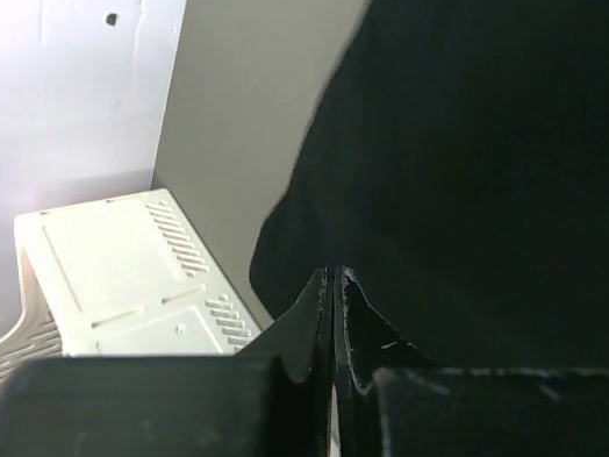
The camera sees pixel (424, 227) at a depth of 15.2 centimetres.
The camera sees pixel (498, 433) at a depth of 3.0 centimetres.
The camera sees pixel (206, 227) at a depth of 27.7 centimetres.
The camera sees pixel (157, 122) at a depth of 28.7 centimetres.
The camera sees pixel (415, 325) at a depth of 16.6 centimetres.
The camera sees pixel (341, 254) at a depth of 18.7 centimetres.
